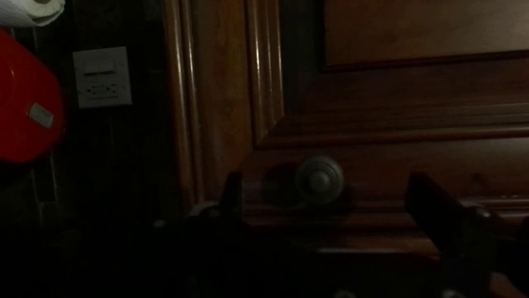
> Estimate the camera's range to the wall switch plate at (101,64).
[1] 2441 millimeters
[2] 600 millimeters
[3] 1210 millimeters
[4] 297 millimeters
[2] 600 millimeters
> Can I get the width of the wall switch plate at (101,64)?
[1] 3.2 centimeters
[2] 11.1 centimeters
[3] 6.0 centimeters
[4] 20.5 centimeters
[2] 11.1 centimeters
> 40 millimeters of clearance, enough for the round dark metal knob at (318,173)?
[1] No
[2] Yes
[2] Yes
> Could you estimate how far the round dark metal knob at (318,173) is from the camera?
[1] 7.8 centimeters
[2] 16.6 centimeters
[2] 16.6 centimeters
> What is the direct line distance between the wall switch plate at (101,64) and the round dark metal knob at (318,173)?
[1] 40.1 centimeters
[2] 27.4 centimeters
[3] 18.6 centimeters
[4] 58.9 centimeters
[4] 58.9 centimeters
